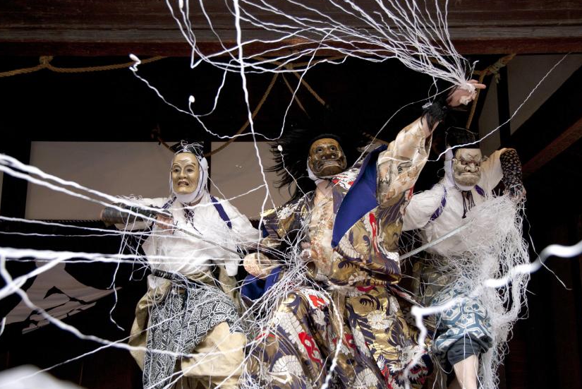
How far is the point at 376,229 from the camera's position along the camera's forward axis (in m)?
2.47

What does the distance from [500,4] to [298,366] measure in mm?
1618

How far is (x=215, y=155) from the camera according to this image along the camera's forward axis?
4258mm

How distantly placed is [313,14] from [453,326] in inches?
54.2

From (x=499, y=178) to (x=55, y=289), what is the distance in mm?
2916

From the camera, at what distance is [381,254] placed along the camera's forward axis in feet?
8.03

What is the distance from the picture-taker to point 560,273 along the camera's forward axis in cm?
425

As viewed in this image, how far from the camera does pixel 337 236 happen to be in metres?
2.40

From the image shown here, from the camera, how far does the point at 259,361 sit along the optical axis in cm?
227

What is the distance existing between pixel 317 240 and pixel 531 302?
253 cm

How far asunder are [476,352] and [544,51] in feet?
4.08

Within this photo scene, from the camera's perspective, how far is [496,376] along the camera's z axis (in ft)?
8.83

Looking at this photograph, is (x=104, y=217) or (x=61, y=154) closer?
(x=104, y=217)

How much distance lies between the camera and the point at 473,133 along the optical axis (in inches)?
113

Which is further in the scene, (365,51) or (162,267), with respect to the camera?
(162,267)

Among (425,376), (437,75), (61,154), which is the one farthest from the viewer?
(61,154)

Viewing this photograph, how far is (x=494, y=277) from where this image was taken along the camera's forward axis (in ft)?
8.65

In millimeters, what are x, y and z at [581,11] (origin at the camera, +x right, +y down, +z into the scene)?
(1133, -712, 2318)

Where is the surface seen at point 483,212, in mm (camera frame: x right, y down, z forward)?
(863, 82, 2649)

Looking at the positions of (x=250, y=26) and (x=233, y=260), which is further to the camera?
(x=233, y=260)

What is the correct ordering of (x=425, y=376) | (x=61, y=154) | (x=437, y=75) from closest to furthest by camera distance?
(x=437, y=75) → (x=425, y=376) → (x=61, y=154)

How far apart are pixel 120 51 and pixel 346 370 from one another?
1.59 m

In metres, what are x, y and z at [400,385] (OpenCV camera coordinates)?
(0.45, 0.78, 2.41)
